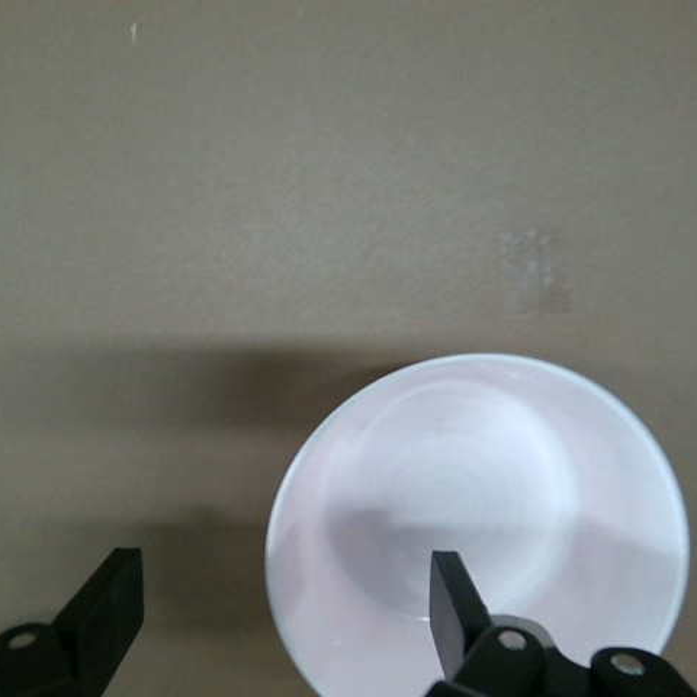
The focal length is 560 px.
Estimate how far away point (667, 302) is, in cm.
19.8
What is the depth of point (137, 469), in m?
0.20
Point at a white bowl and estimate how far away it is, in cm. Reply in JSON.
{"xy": [503, 461], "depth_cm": 20.1}
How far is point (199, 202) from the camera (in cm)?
19.4
